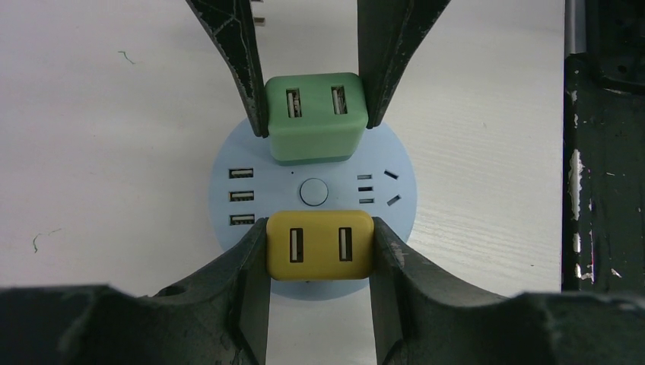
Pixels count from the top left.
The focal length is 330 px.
[request] How far does the point at (274,305) lie from the point of view of this shot? I need it in centimeters.
[reply] Somewhere near 7.7 cm.
[request] Report the depth value at the point at (270,26). I need it in centimeters.
[reply] It's roughly 24.2 cm from the lens.
[request] What's the range from the camera to the point at (207,350)? I need it in centimeters.
[reply] Roughly 4.5 cm from the viewpoint.
